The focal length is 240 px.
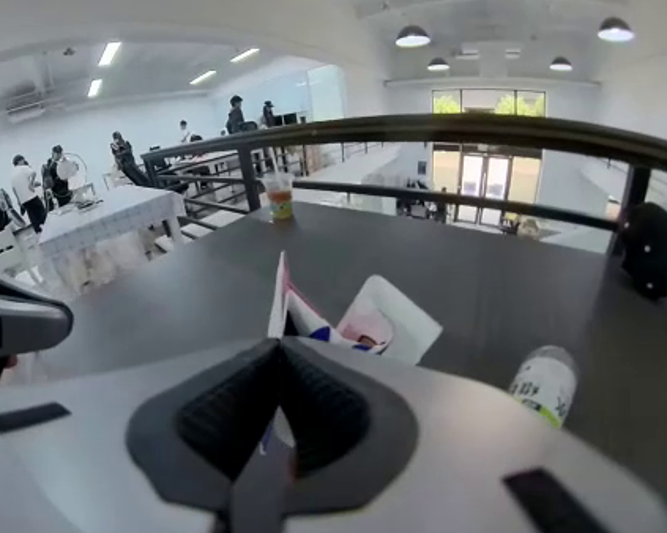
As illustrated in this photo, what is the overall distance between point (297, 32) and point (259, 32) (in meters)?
0.86

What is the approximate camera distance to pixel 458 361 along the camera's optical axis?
11.62 inches

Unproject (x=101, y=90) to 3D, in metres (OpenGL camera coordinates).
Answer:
(-5.071, 3.784, -2.799)

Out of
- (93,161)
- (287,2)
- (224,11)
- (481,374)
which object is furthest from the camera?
(93,161)

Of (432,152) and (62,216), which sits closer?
(62,216)

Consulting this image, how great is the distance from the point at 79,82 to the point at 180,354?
679.6cm

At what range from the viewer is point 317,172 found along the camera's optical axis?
4167 mm

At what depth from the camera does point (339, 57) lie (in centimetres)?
364.7

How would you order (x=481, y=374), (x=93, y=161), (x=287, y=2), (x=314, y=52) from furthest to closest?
(x=93, y=161) → (x=314, y=52) → (x=287, y=2) → (x=481, y=374)

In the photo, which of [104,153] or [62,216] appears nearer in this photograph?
[62,216]

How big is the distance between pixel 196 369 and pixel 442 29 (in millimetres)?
6892

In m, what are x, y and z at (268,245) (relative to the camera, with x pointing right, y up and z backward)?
(-0.156, 0.049, -0.565)

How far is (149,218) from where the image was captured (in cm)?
108.3

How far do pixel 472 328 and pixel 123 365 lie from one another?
49.6 cm

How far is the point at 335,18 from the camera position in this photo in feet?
10.21

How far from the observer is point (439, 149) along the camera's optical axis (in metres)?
6.42

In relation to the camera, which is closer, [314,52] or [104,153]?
[314,52]

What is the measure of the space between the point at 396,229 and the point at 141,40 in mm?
2789

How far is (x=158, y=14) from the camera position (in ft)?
3.51

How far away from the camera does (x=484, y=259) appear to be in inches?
19.19

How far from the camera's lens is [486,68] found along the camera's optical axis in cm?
419.7

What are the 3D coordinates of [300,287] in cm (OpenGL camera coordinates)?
(-5.8, -3.9, -42.9)

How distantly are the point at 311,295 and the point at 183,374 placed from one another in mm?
343
